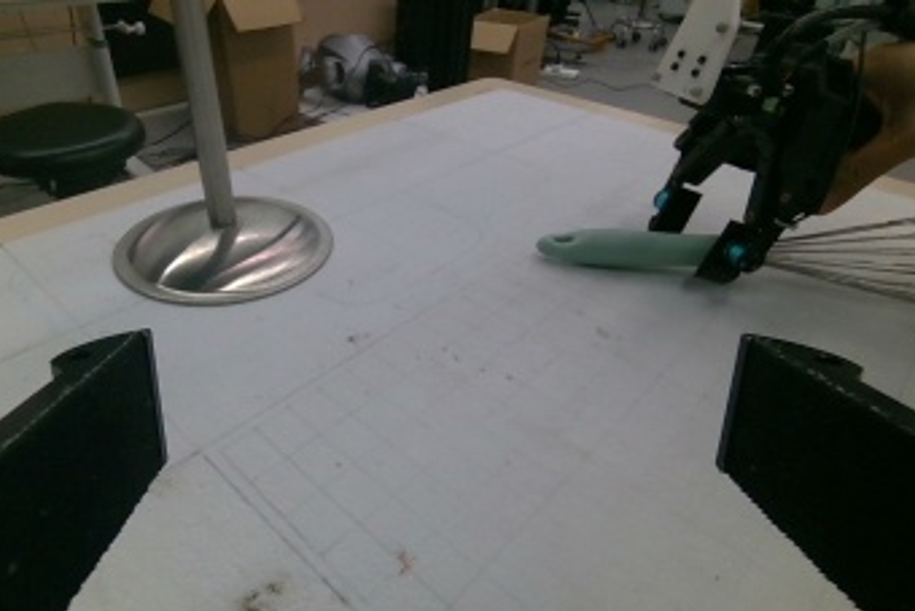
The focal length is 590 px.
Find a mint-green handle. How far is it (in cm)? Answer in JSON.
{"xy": [598, 248], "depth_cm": 38.9}
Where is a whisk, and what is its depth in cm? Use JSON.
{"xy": [886, 259], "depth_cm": 42.2}
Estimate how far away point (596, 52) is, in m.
3.629
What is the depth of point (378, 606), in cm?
21.1
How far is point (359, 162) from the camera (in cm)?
53.8
